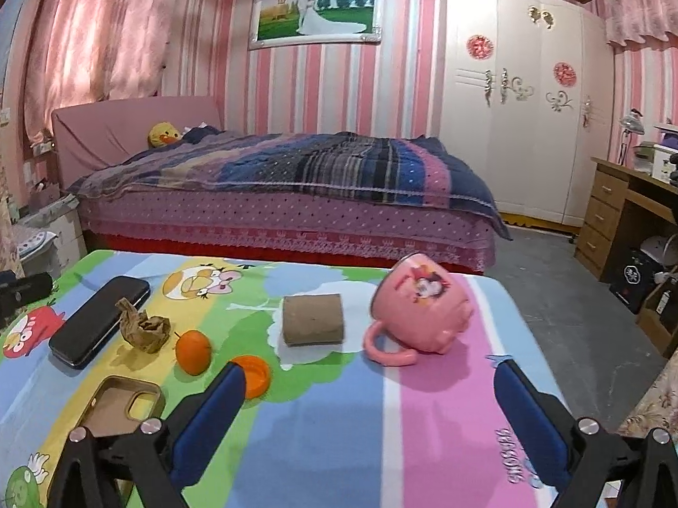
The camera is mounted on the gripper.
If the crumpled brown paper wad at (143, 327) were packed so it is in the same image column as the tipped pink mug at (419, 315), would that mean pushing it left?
No.
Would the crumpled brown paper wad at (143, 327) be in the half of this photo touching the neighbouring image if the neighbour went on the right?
No.
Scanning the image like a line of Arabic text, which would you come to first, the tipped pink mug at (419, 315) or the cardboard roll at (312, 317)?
The tipped pink mug.
